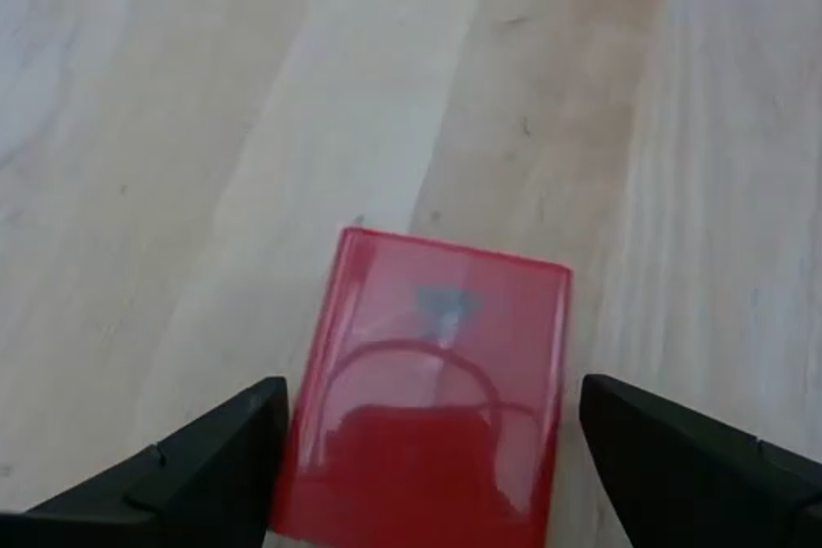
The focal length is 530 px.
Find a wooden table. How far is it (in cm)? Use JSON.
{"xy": [100, 196], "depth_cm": 13.1}
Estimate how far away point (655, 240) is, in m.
0.125
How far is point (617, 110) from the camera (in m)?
0.137
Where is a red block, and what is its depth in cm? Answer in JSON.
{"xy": [427, 394], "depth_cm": 8.5}
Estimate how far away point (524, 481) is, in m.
0.081
